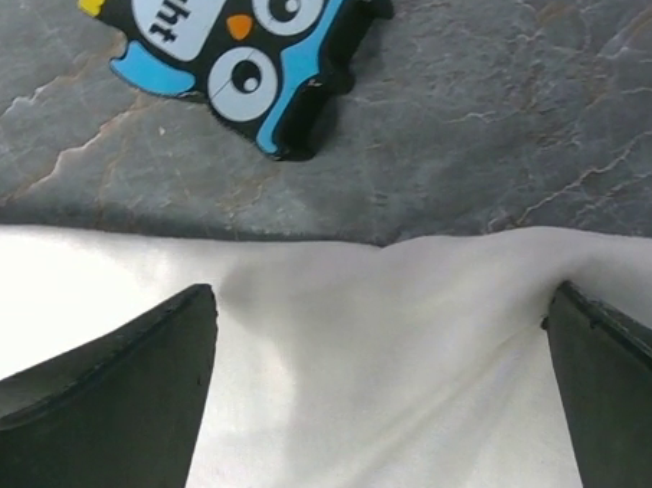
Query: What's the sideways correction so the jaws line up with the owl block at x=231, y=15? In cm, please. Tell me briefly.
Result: About 3.6 cm left, I think.
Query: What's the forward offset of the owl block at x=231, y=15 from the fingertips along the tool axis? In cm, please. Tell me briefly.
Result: Around 5.0 cm forward.
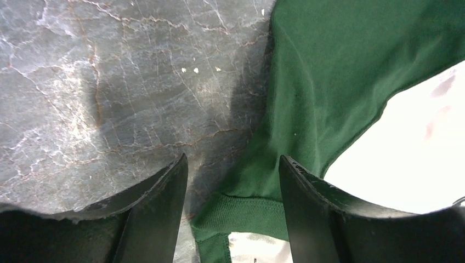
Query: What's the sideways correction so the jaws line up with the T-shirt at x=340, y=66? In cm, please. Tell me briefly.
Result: About 8.0 cm right, I think.
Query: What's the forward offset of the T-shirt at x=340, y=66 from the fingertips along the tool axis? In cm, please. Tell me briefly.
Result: Around 6.8 cm forward.
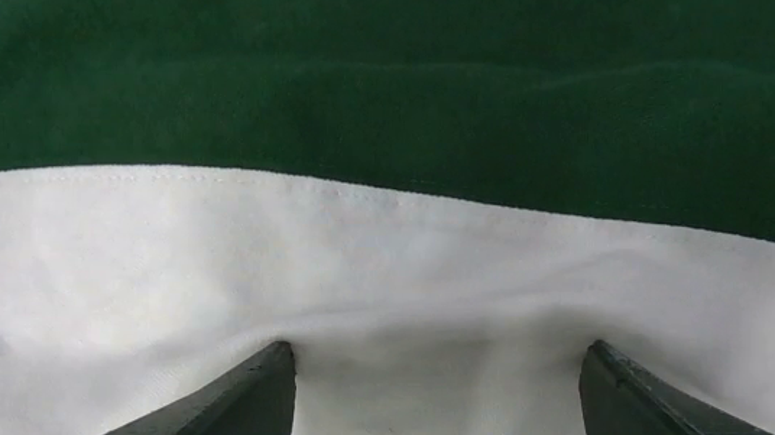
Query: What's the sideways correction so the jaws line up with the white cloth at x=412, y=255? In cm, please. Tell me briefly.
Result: About 0.6 cm left, I think.
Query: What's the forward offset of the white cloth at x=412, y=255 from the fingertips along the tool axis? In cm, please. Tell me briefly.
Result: Around 2.2 cm forward.
